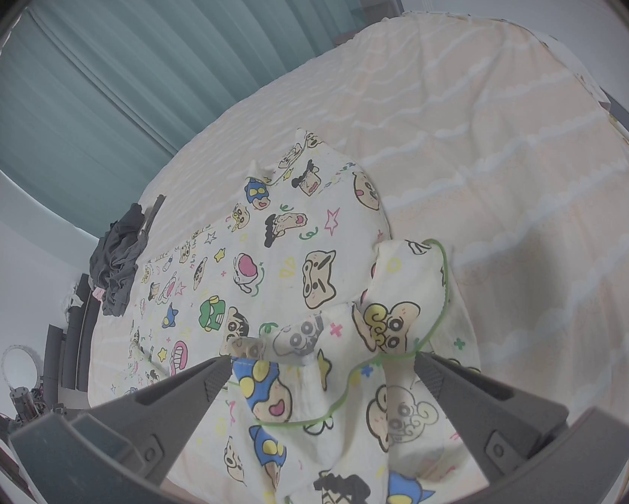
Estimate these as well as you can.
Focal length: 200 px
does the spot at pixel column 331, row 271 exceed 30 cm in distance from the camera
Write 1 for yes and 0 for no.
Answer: 0
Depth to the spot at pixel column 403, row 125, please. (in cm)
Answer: approximately 23.0 cm
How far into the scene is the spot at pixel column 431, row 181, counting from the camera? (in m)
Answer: approximately 0.178 m
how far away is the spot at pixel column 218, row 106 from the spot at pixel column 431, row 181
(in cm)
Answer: approximately 152.3 cm
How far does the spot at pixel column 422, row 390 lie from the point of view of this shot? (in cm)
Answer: approximately 10.4 cm
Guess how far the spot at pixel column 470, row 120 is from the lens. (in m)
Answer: approximately 0.171 m
